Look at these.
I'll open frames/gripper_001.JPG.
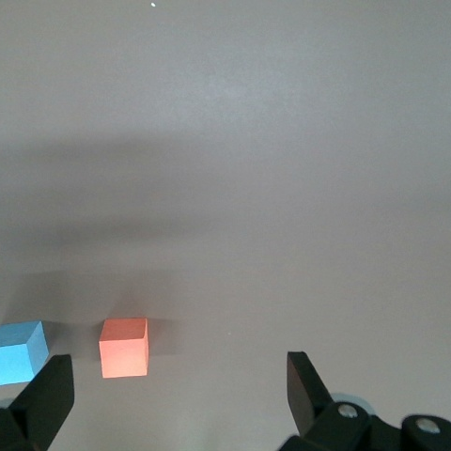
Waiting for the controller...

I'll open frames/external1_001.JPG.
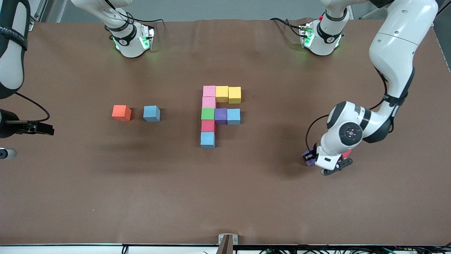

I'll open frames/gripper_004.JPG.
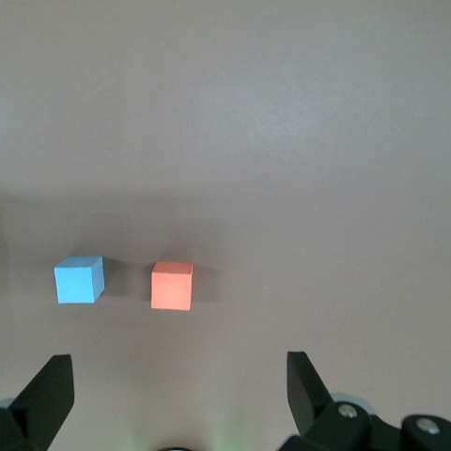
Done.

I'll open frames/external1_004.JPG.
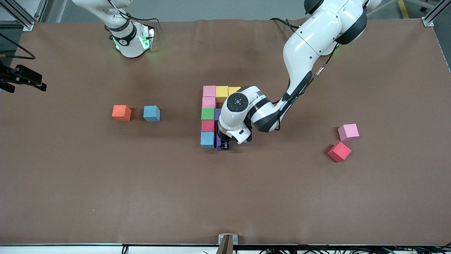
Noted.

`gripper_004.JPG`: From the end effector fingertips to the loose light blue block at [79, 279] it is 440mm.
